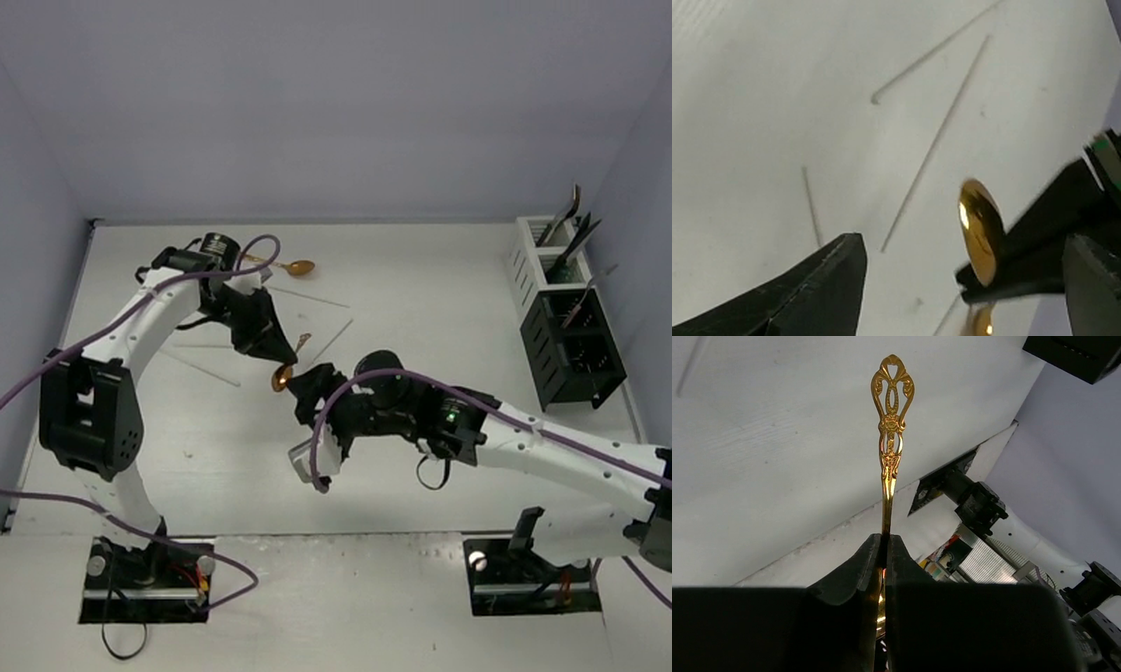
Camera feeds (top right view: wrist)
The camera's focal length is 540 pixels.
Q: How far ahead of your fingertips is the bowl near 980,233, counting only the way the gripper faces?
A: Around 4.2 cm
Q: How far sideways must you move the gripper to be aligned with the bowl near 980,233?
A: 0.7 cm right
